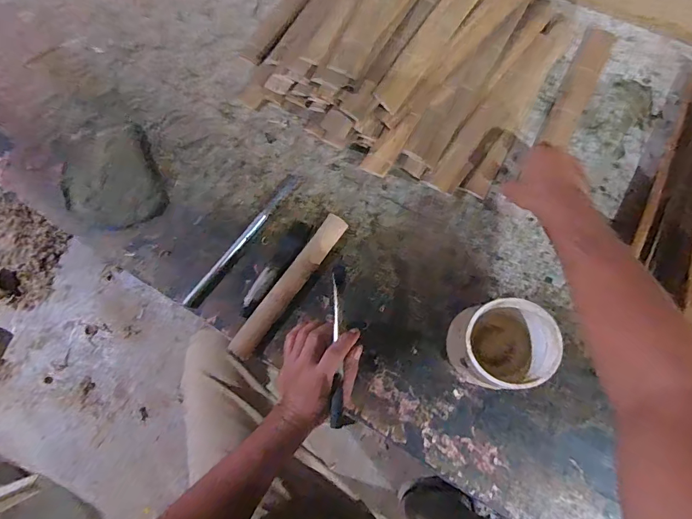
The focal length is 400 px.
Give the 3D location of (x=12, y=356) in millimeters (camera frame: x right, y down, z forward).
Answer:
(-894, 259, 1053)

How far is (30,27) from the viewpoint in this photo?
2.262 feet

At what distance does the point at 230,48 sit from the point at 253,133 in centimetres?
18.6

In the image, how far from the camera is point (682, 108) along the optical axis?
1.992ft

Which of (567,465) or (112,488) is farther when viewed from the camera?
(112,488)

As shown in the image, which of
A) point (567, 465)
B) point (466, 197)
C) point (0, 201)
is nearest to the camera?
point (567, 465)

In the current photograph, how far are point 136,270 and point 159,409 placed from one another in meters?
0.62

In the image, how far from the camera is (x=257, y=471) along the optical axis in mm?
449

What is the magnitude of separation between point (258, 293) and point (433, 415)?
0.918 ft

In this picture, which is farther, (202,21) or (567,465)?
(202,21)

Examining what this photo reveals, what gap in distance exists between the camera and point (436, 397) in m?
0.52

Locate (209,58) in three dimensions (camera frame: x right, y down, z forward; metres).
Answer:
(-0.236, -0.347, 0.688)

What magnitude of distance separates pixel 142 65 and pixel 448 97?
51.7 centimetres

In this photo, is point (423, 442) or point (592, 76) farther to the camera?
point (592, 76)

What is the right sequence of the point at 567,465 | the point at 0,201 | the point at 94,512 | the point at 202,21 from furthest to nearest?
the point at 0,201 > the point at 94,512 > the point at 202,21 > the point at 567,465

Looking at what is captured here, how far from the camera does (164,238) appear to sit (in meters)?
0.59

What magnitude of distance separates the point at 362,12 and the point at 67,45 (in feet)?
1.73

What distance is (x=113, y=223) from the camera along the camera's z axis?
588mm

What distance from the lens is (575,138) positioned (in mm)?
610

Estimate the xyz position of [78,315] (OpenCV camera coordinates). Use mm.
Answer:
(-741, 155, 1093)

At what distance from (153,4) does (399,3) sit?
453mm

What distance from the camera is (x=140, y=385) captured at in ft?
3.44

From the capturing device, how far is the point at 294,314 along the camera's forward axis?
0.54 meters
